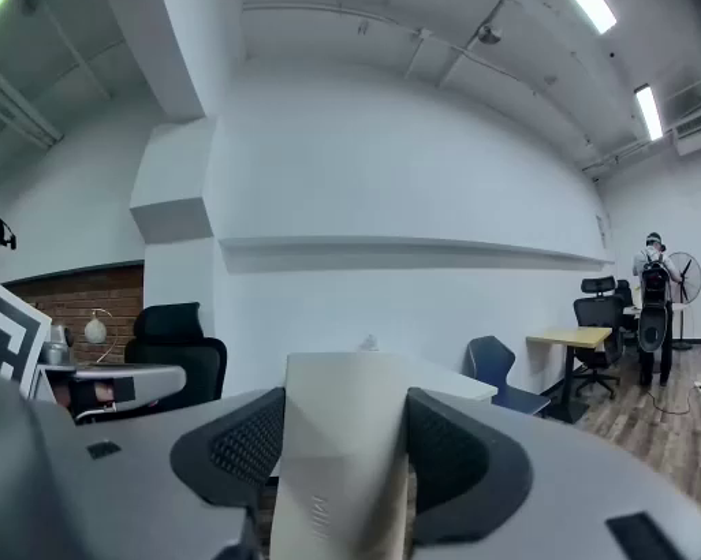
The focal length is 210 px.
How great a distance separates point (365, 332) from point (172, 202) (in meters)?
1.115

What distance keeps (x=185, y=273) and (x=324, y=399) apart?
3.312 ft

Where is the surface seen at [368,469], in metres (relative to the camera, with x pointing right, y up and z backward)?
(0.008, -0.083, -0.070)

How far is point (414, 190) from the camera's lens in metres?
1.120

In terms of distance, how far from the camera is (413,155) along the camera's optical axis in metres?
1.165

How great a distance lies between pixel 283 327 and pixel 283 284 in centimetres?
22.0

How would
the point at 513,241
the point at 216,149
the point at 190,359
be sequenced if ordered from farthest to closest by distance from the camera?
the point at 513,241 > the point at 216,149 > the point at 190,359

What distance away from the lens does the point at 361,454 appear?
72 millimetres

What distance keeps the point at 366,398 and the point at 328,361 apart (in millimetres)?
24

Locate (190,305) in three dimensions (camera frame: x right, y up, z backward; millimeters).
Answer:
(-604, -88, -663)

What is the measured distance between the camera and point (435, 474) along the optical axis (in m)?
0.055

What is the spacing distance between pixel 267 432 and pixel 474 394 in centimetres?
76.9

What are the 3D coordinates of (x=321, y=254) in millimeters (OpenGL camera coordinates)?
(-154, 137, -1104)

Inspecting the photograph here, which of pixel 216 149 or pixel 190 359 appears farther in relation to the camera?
pixel 216 149

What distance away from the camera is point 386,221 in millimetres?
1048

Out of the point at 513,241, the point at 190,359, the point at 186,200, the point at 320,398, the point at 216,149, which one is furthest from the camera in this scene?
the point at 513,241

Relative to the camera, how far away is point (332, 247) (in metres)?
1.122

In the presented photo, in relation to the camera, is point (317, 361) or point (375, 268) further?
point (375, 268)

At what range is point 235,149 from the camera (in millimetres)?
921

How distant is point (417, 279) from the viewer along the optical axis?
3.962 feet

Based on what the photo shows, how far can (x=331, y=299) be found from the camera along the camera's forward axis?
108.7 centimetres

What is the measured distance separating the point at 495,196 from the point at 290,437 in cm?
177.3

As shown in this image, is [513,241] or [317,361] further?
[513,241]
